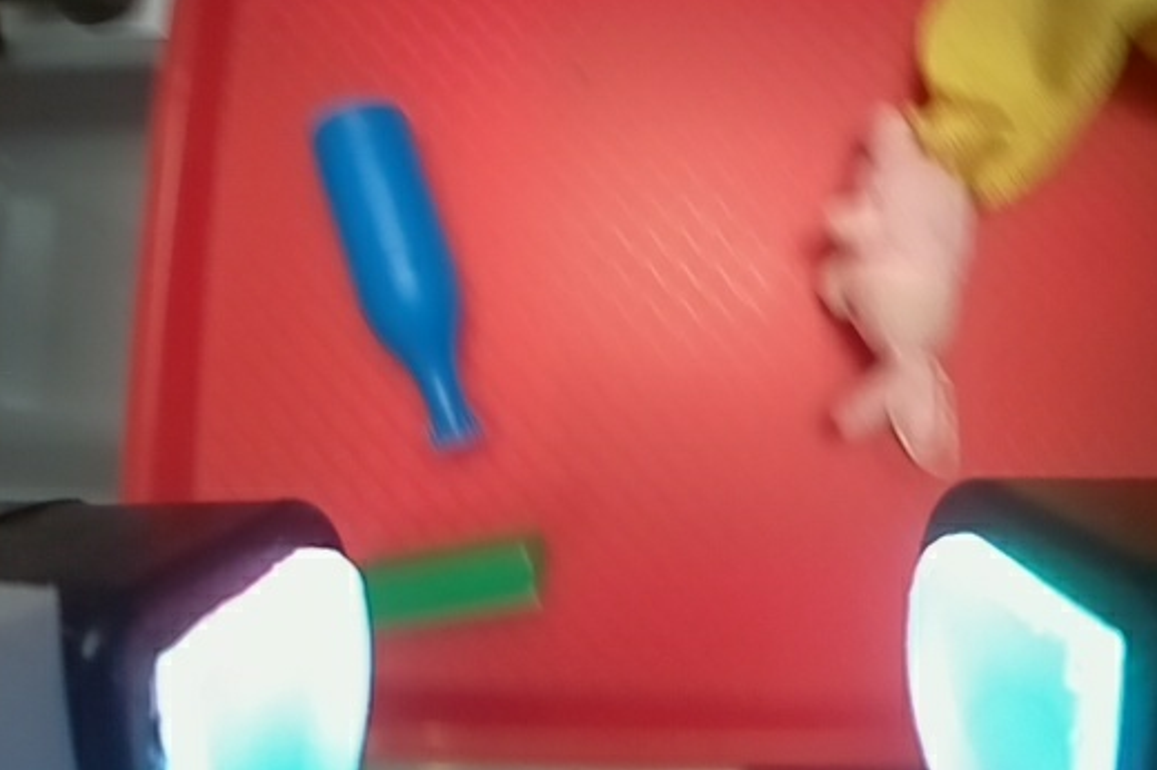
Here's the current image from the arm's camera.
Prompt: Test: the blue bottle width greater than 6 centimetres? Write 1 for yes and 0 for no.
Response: 0

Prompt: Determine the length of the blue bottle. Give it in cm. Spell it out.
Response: Twelve centimetres.

